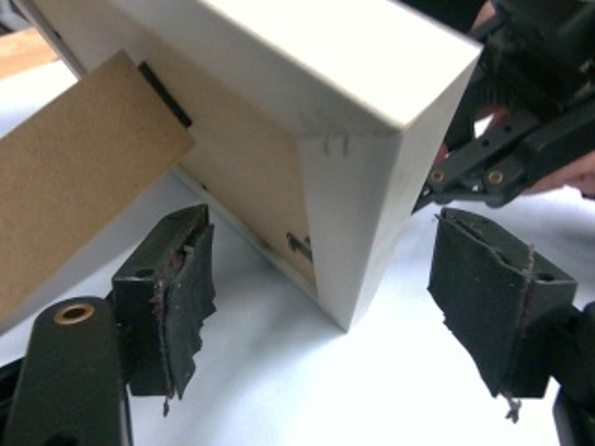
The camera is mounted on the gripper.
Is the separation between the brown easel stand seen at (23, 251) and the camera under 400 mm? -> yep
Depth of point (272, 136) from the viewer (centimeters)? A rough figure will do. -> 10
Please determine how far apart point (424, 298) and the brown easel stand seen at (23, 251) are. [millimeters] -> 224
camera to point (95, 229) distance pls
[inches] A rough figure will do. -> 6
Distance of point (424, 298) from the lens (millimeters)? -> 265
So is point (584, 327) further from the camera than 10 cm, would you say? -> nope
